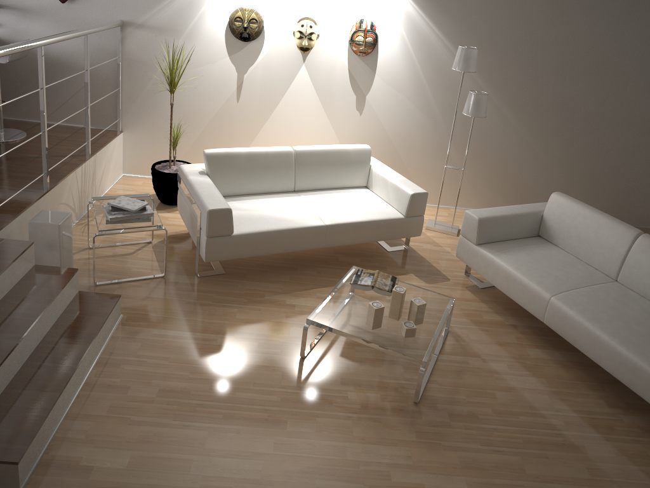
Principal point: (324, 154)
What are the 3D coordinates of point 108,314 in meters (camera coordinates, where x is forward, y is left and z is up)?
(3.13, 1.22, -0.90)

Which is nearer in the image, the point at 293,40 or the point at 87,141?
the point at 87,141

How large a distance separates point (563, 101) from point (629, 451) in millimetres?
3331

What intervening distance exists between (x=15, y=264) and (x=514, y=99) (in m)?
4.34

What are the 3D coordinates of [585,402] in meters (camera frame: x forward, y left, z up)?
(3.11, -1.46, -1.38)

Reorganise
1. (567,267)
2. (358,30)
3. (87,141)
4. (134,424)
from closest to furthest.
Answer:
1. (134,424)
2. (567,267)
3. (87,141)
4. (358,30)

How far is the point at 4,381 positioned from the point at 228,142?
3.17 m

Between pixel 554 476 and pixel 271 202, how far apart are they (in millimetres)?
2510

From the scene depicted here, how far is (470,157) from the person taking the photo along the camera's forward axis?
18.1ft

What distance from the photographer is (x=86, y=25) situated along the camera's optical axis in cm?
508

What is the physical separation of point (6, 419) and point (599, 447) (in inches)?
110

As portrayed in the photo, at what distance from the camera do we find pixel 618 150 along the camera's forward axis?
5.51 m

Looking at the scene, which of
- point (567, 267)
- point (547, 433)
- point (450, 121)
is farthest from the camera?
point (450, 121)

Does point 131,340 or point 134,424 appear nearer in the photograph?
point 134,424

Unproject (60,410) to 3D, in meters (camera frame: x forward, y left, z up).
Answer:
(2.56, 1.22, -1.18)

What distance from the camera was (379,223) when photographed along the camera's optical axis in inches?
168

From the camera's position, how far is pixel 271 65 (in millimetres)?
5206

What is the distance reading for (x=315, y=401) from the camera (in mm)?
2882

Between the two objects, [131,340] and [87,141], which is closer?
[131,340]

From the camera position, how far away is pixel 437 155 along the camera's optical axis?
5.50 meters

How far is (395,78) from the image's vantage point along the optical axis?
5260mm

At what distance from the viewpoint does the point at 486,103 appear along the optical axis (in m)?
4.69

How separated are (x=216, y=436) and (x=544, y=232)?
9.16 feet
